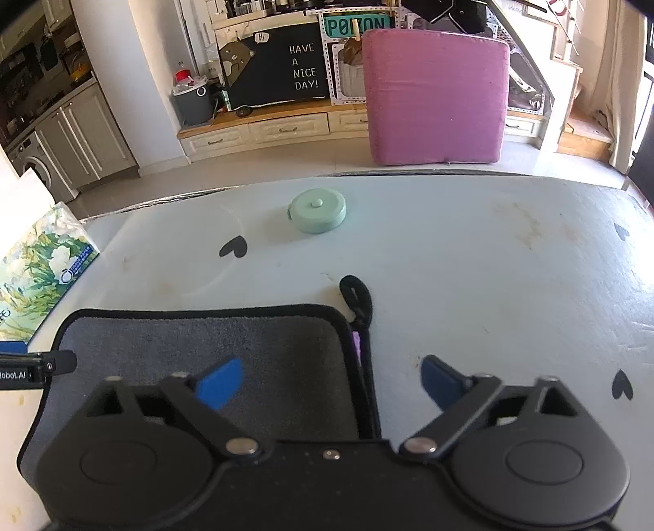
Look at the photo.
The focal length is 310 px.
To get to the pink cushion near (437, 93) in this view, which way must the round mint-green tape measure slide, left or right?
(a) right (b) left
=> a
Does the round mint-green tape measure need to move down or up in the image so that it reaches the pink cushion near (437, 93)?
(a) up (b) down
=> a
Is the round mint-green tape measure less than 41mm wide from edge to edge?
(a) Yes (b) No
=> b
